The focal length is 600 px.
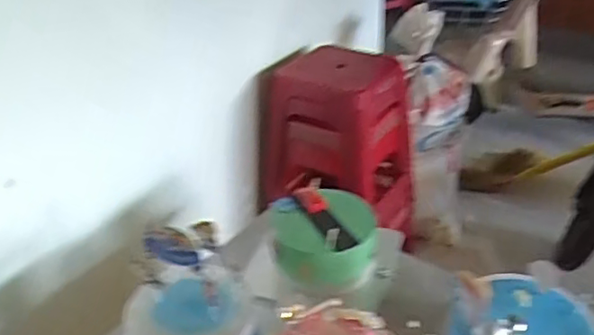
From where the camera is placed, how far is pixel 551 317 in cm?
95.0

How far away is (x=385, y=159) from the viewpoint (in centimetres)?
181.0

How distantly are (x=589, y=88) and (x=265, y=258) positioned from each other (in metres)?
2.070

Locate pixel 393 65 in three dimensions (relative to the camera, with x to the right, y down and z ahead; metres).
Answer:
(0.269, -0.284, 1.665)

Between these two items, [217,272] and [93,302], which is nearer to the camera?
[217,272]

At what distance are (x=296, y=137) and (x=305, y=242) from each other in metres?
0.597

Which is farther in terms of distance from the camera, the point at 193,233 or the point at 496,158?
the point at 496,158

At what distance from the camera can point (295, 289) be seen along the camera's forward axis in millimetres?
1118

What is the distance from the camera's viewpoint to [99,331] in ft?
4.149

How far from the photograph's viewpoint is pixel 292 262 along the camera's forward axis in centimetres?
108.3

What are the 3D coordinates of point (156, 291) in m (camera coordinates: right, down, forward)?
(-0.221, 0.194, 0.937)

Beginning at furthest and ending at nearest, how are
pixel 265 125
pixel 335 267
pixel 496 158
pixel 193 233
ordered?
pixel 496 158, pixel 265 125, pixel 335 267, pixel 193 233

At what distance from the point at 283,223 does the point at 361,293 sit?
0.636 feet

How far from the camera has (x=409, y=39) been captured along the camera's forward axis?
1977mm

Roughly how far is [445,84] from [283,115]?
0.649m

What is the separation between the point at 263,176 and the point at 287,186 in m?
0.079

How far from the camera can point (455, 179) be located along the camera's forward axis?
2148 millimetres

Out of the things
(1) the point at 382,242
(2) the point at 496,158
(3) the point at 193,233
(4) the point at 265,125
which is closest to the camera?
(3) the point at 193,233

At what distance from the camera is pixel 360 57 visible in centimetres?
155.3

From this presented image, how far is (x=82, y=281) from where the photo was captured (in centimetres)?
122.0

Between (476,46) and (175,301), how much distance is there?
196.5 cm

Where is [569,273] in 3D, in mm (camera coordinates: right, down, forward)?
(816, 317, 1792)

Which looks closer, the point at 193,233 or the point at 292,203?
the point at 193,233
